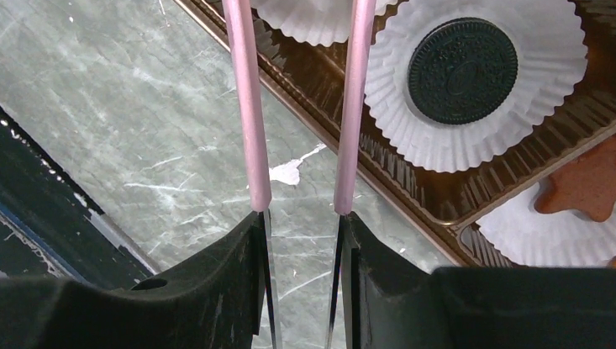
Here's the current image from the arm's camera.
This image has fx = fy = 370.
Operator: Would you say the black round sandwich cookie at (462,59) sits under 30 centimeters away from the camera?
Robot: Yes
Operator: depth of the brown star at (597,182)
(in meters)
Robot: 0.171 meters
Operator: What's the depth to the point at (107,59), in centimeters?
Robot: 19.6 centimeters
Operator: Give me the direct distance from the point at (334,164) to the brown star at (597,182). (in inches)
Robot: 5.1 inches
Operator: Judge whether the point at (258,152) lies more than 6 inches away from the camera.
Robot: No
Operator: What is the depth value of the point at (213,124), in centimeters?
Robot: 20.5 centimeters
